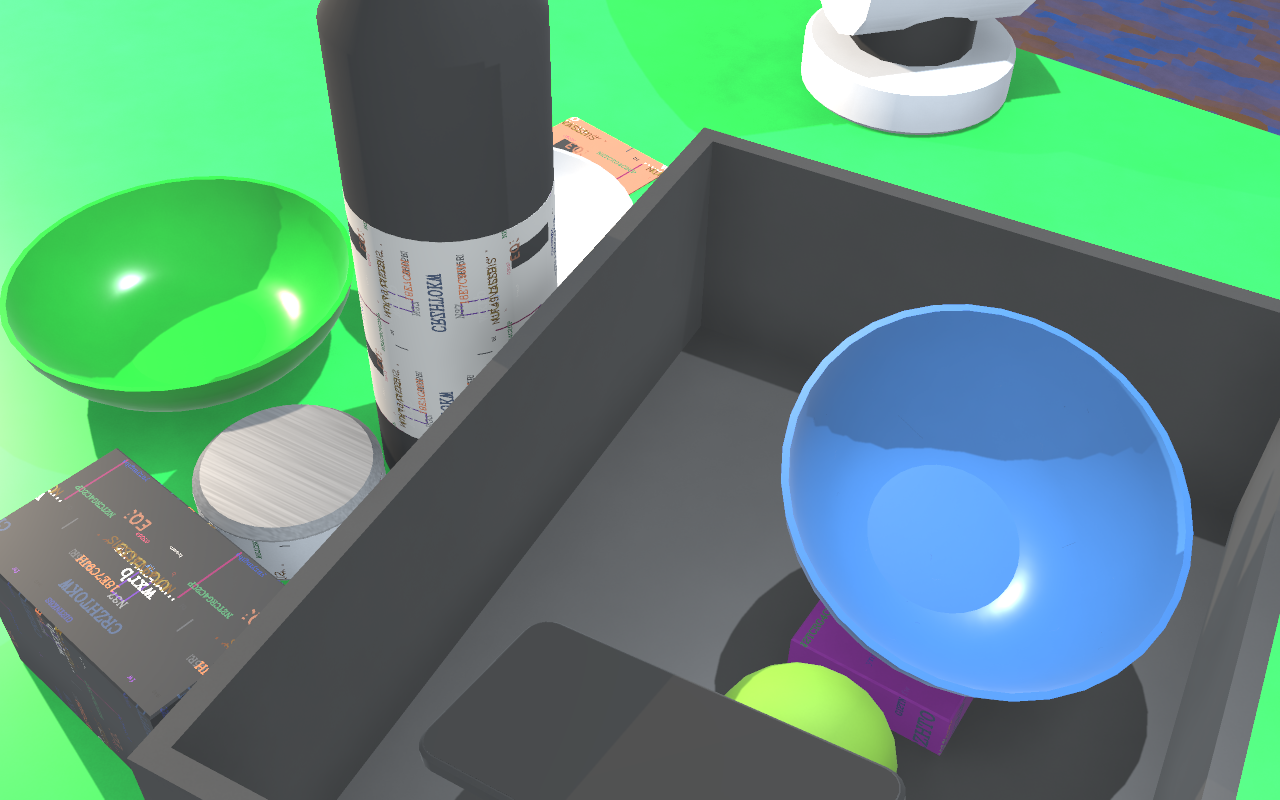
**Question:** what depth is the bowl near x=986, y=503 at
[centimetres] No need to be exact. Answer in a sentence.
**Answer:** It's roughly 60cm from the lens.

**Question:** Which is nearer to the camera, would you say: the box near x=122, y=596 or the can near x=286, y=481? Answer in a sentence.
**Answer:** Pretty sure it's the box.

**Question:** I wonder if the point at x=184, y=717 is further away from the camera than the point at x=446, y=283.
**Answer:** No

